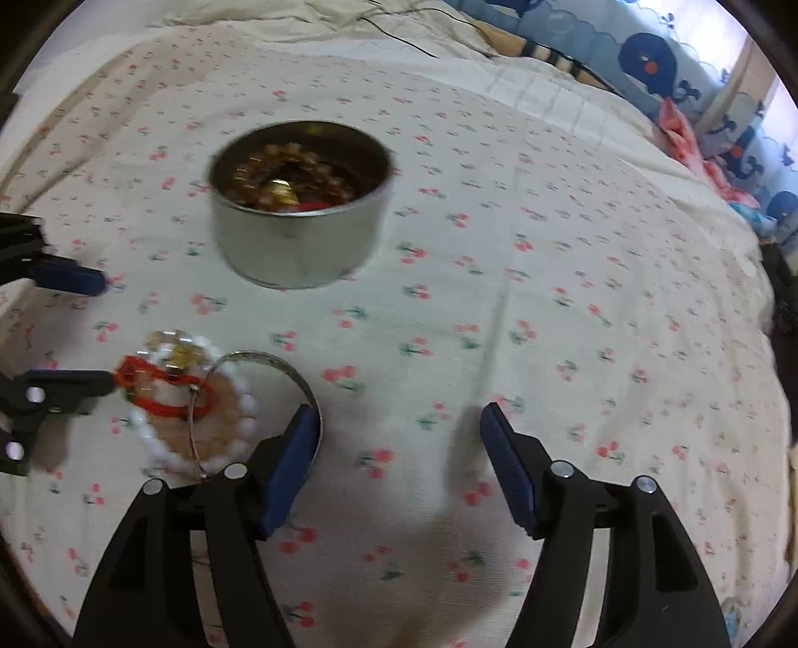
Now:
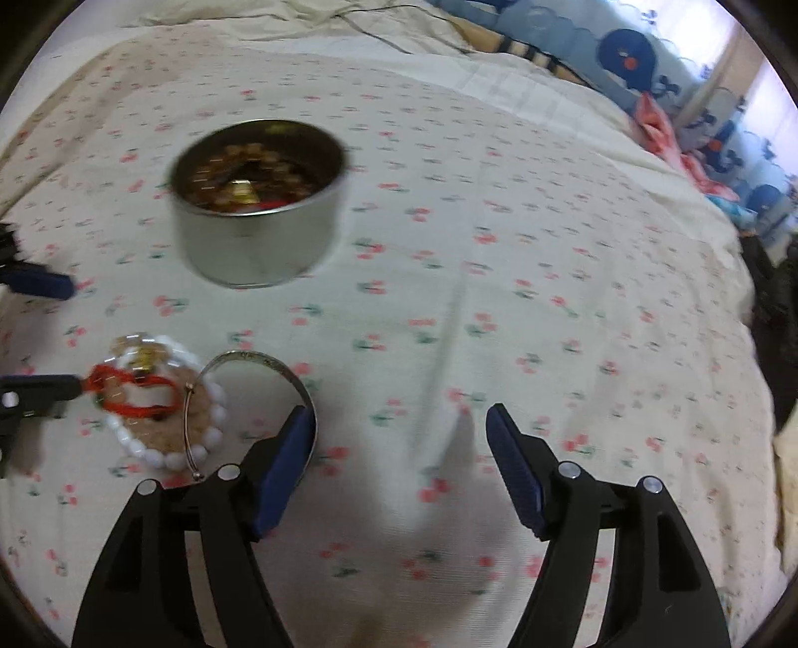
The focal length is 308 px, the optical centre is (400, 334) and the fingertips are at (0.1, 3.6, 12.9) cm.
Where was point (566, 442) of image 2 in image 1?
[600, 448]
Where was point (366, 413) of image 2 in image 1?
[413, 416]
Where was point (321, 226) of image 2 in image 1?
[365, 229]
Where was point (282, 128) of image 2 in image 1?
[320, 130]
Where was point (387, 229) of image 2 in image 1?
[428, 234]
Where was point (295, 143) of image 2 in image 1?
[332, 145]
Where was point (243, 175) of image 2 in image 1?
[284, 175]
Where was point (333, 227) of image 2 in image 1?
[376, 230]
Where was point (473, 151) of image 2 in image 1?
[506, 157]
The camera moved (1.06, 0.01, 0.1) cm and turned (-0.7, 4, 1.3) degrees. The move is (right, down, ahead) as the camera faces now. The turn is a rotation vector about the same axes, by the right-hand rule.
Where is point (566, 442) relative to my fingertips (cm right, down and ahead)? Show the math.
Same point in image 1: (600, 448)
Lens distortion: too large to triangulate
Depth ≈ 13.8 cm
Right of the camera ≈ 8.8 cm
Down from the camera ≈ 5.7 cm
Offset = (right, down, depth) − fingertips = (8.8, 5.7, 13.8) − (0.1, 3.6, 12.9) = (8.7, 2.1, 0.9) cm
Between the fingers? no
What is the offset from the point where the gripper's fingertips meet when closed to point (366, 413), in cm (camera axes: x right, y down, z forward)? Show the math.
Same point in image 1: (413, 416)
Lens distortion: small
Without the rotation = (413, 416) rotated by (0.7, -4, -1.3) degrees = (393, 412)
Shift in x = 393 − 366 = 27 px
Pixels from centre = 393 − 400 = -7 px
Depth = (focal length × move right − pixels from centre × move ahead) ÷ shift = (308 × 1.06 − (-7) × 0.1) ÷ 27 = (326.48 − (-0.7)) ÷ 27 = 327.18 ÷ 27 = 12.1 cm
Right of the camera = (x − centre x) × depth ÷ focal length = (366 − 400) × 12.1 ÷ 308 = -1.3 cm
Down from the camera = (y − centre y) × depth ÷ focal length = (413 − 334) × 12.1 ÷ 308 = 3.1 cm
Offset = (right, down, depth) − fingertips = (-1.3, 3.1, 12.1) − (0.1, 3.6, 12.9) = (-1.4, -0.5, -0.8) cm
Between the fingers? yes
